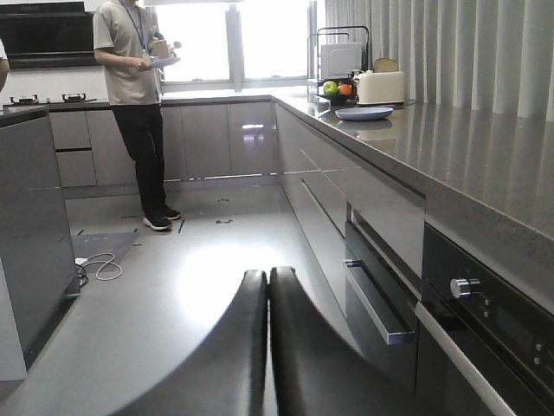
<question>Less than 3 metres between the lens and the spot at (328, 147)? Answer yes or no.</question>
<answer>Yes.</answer>
<question>Is the plate at (363, 113) farther from the camera than the toaster at (380, 87), or is it the other way around?</question>
<answer>The toaster.</answer>
<question>Do you think the person at (139, 113) or the spot at (518, 272) is closer to the camera?</question>
<answer>The spot at (518, 272) is closer.</answer>
<question>Which is closer to where the photo was taken from, the round knob at (465, 289) or the drawer handle at (376, 303)?</question>
<answer>The round knob, it seems.</answer>
